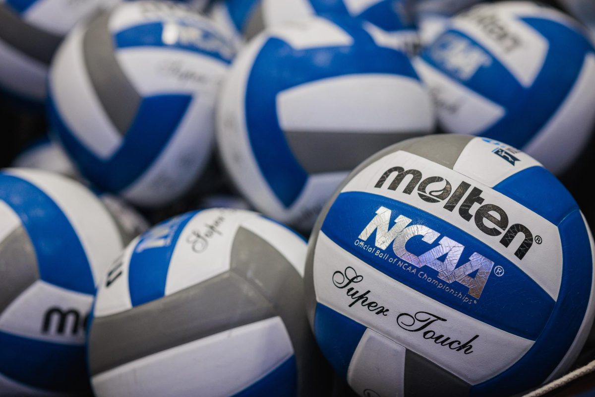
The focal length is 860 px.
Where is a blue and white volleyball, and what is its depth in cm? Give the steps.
Position in the image: (313, 113)
Edges: (229, 173), (399, 50)
Span in pixels = √((399 − 229)² + (173 − 50)²) = 210 px
Actual span ≈ 20.3 cm
Depth = focal length × actual span / span in pixels = 860 × 20.3 / 210 = 83.1 cm
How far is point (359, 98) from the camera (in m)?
0.813
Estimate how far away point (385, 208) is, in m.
0.646
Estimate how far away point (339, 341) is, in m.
0.675
